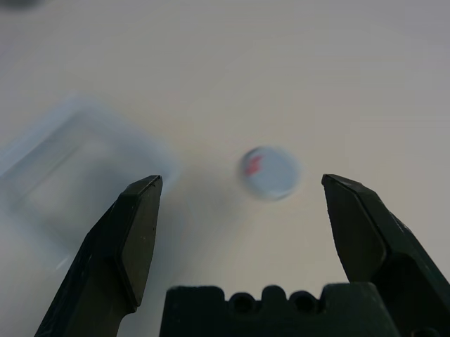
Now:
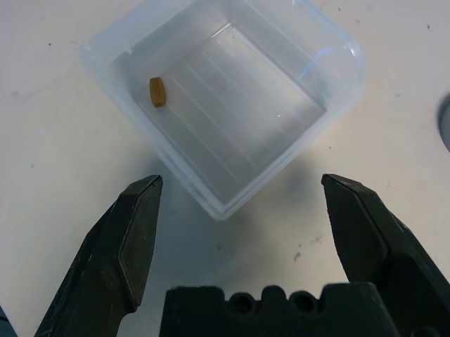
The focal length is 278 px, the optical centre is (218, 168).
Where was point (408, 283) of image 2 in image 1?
on the gripper
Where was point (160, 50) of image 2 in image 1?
[28, 174]
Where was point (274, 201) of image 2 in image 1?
hidden
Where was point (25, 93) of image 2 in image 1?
out of view
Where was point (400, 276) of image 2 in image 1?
on the gripper
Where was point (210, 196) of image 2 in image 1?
hidden
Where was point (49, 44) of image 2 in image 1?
out of view
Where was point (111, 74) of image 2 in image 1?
out of view
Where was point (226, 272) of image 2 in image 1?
out of view
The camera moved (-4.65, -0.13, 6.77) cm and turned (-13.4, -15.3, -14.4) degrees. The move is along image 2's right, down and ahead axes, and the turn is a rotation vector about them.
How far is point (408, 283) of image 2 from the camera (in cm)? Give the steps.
Match in image 1: it moves with the camera, so can't triangulate
Estimated depth: about 7.3 cm
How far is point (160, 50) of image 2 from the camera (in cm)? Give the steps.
Match in image 1: (28, 174)
Lens distortion: small
With the camera's turn undone = (28, 174) rotated by (13.4, 15.3, 14.4) degrees = (128, 77)
Shift in x = 128 - 160 = -32 px
Pixels from centre = 128 - 218 = -90 px
Depth = (focal length * move right - pixels from centre * move ahead) / shift = (278 * (-4.65) - (-90) * 6.77) / (-32) = (-1292.7 - (-609.3)) / (-32) = -683.4 / (-32) = 21.4 cm
